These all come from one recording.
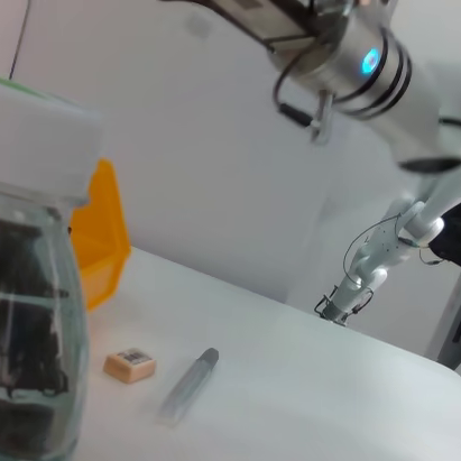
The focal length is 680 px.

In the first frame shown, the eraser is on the left.
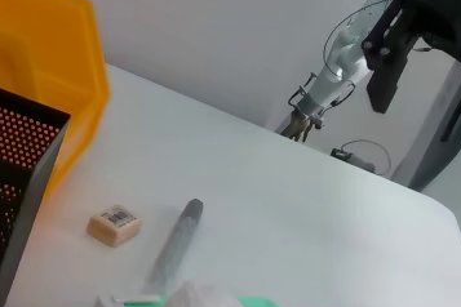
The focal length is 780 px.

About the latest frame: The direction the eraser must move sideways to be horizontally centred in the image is right.
